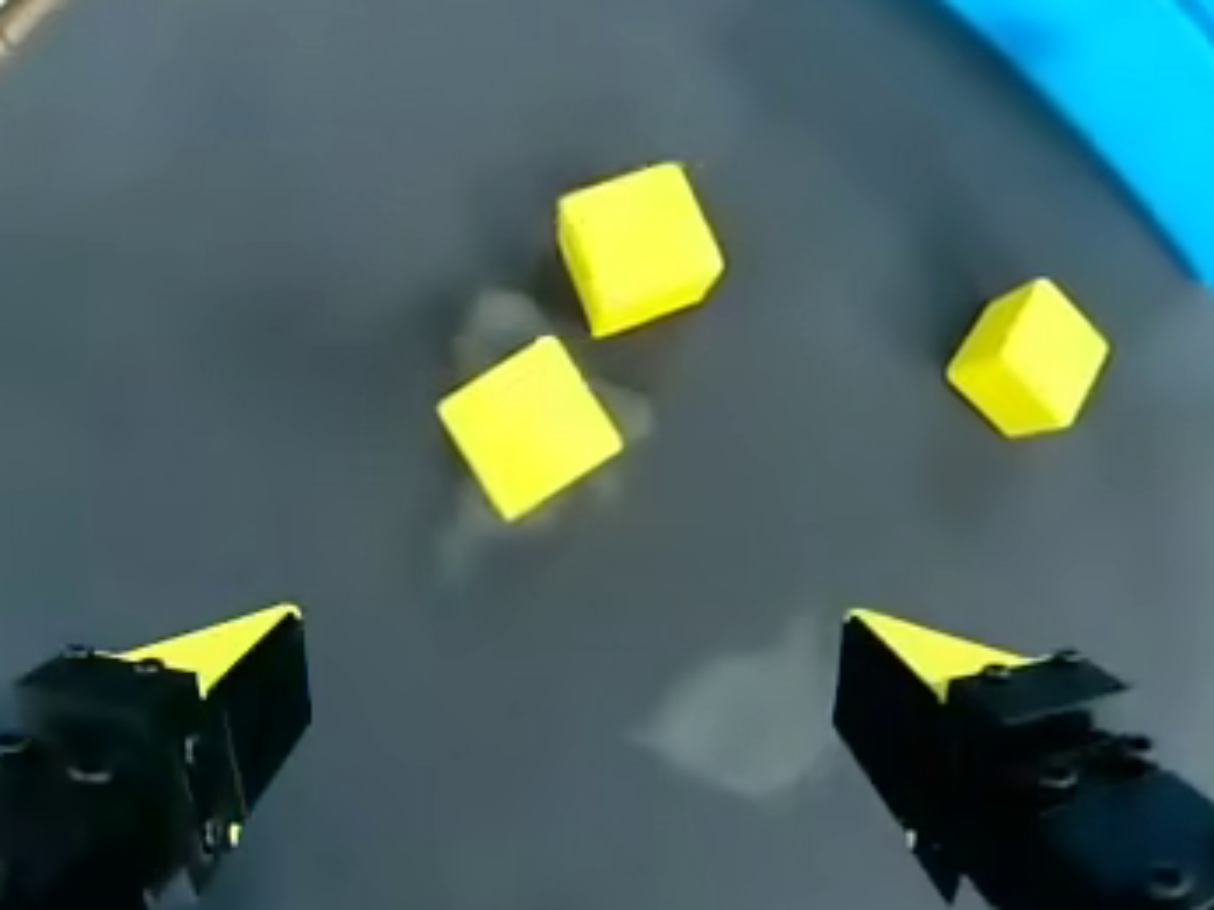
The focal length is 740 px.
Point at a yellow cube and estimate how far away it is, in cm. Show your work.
Pixel: (530, 425)
Edge pixels: (492, 367), (567, 486)
Size in pixels = √((567 - 492)² + (486 - 367)²) = 141 px
Physical size ≈ 3.1 cm
Distance = focal length · physical size / size in pixels = 740 · 3.1 / 141 = 16.3 cm
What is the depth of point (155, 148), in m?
0.204
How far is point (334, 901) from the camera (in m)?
0.159
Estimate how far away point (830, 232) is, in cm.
20.3
